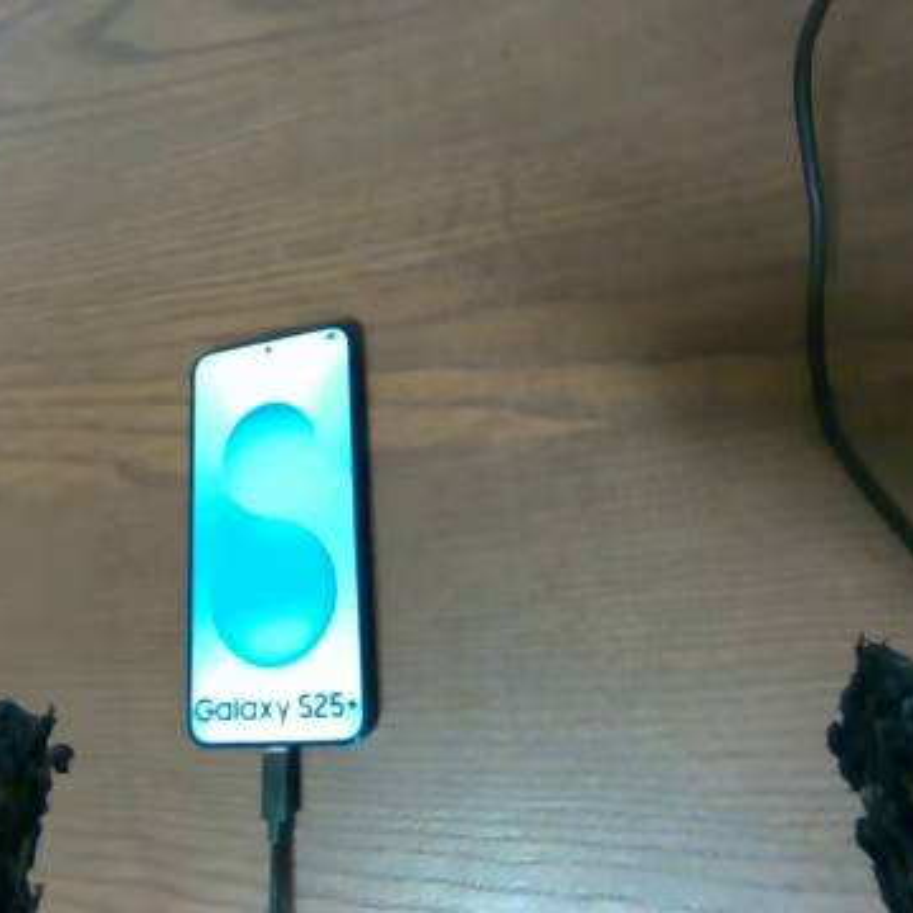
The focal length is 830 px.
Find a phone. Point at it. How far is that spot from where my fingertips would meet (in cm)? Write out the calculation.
Where the fingertips would meet: at (408, 755), depth ≈ 9.5 cm
Phone: at (280, 556), depth ≈ 31.2 cm
Ahead = object depth - fingertip depth = 31.2 - 9.5 = 21.7 cm
Right of the fingertips ≈ -4.9 cm
Down from the fingertips ≈ 0.5 cm
Total distance = √(ahead² + right² + down²) = √(21.7² + (-4.9)² + 0.5²) = 22.3 cm
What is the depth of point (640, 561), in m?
0.275
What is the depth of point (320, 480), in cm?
31.4
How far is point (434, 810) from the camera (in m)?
0.279
